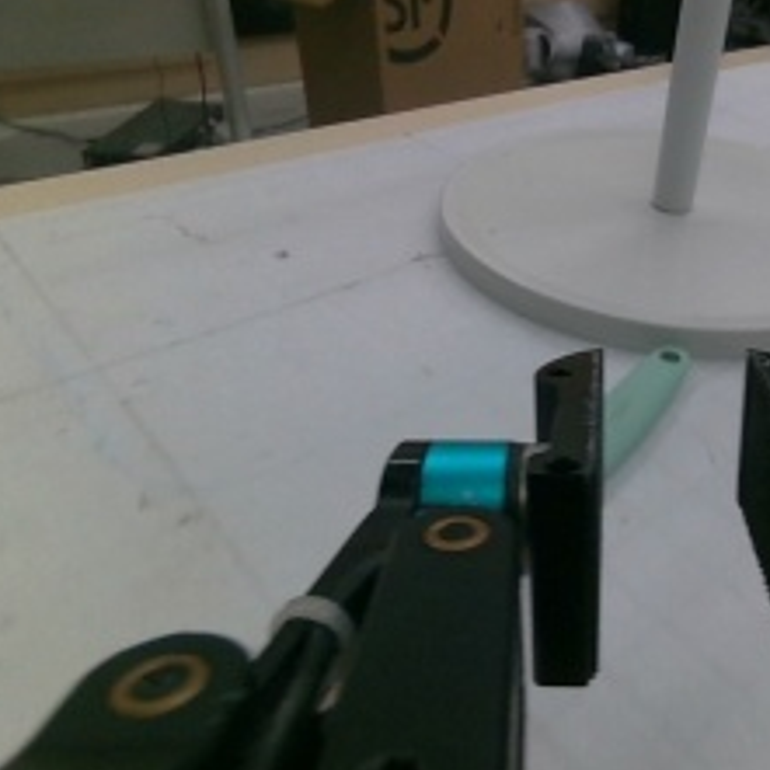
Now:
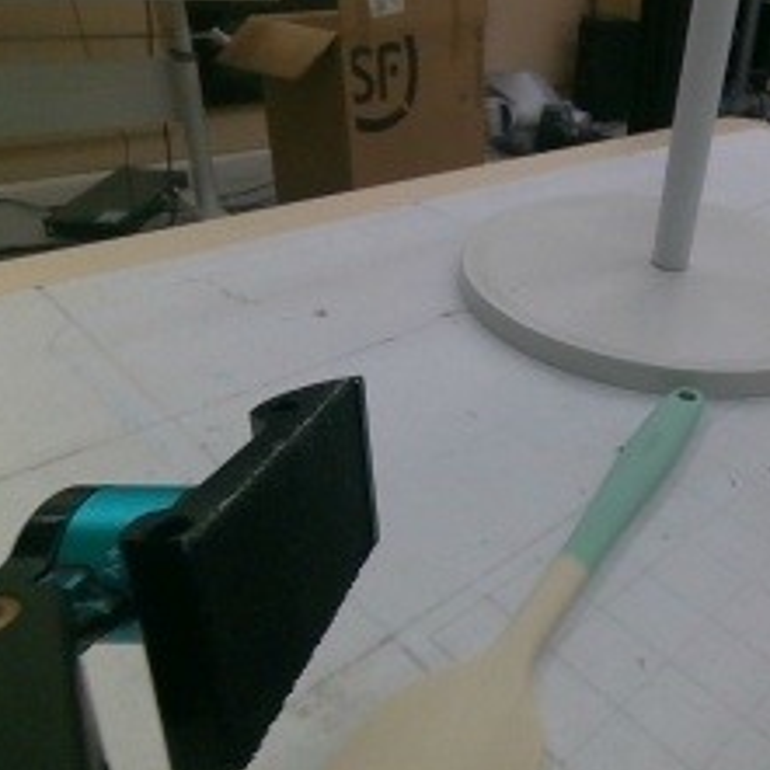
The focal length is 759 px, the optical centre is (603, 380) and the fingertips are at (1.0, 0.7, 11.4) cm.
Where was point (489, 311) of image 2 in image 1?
[463, 256]
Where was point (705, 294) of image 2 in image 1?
[706, 240]
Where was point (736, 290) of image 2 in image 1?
[743, 237]
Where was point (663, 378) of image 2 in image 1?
[647, 335]
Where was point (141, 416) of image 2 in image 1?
[65, 366]
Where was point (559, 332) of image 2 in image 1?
[534, 281]
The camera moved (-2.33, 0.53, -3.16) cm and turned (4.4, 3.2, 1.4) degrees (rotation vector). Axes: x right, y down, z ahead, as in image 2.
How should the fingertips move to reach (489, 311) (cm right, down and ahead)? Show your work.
Match in image 1: (463, 256)
Lens distortion: small
Corrected for the turn = (463, 256) rotated by (-4.4, -3.2, -1.4) degrees = (418, 318)
Shift in x = 418 - 489 = -71 px
Pixels from centre = 418 - 603 = -185 px
Depth = (focal length * move right - pixels from centre * move ahead) / shift = (759 * (-2.33) - (-185) * (-3.16)) / (-71) = (-1768.47 - 584.6) / (-71) = -2353.07 / (-71) = 33.1 cm
Right of the camera = (x - centre x) * depth / focal length = (489 - 603) * 33.1 / 759 = -5.0 cm
Down from the camera = (y - centre y) * depth / focal length = (311 - 380) * 33.1 / 759 = -3.0 cm
Offset = (right, down, depth) - fingertips = (-5.0, -3.0, 33.1) - (1.0, 0.7, 11.4) = (-6.0, -3.7, 21.7) cm
Would the fingertips close on that exact spot? no
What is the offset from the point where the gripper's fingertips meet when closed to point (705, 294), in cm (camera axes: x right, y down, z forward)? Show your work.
Match in image 1: (706, 240)
Lens distortion: small
Corrected for the turn = (706, 240) rotated by (-4.4, -3.2, -1.4) degrees = (660, 298)
Shift in x = 660 - 705 = -45 px
Pixels from centre = 660 - 603 = 57 px
Depth = (focal length * move right - pixels from centre * move ahead) / shift = (759 * (-2.33) - 57 * (-3.16)) / (-45) = (-1768.47 - (-180.12)) / (-45) = -1588.35 / (-45) = 35.3 cm
Right of the camera = (x - centre x) * depth / focal length = (705 - 603) * 35.3 / 759 = 4.7 cm
Down from the camera = (y - centre y) * depth / focal length = (294 - 380) * 35.3 / 759 = -4.0 cm
Offset = (right, down, depth) - fingertips = (4.7, -4.0, 35.3) - (1.0, 0.7, 11.4) = (3.7, -4.7, 23.9) cm
Would the fingertips close on that exact spot? no
